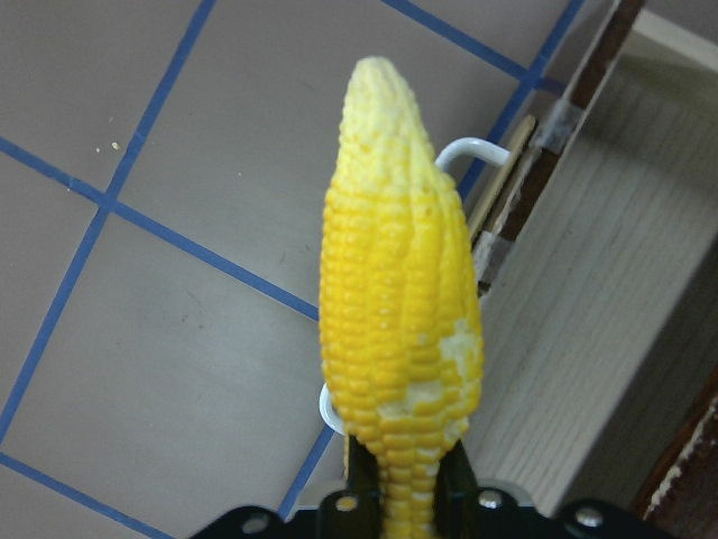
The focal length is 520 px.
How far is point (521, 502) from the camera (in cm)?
11.1
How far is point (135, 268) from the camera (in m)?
0.418
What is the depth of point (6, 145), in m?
0.405
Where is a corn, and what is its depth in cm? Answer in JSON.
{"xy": [399, 319], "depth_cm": 12.4}
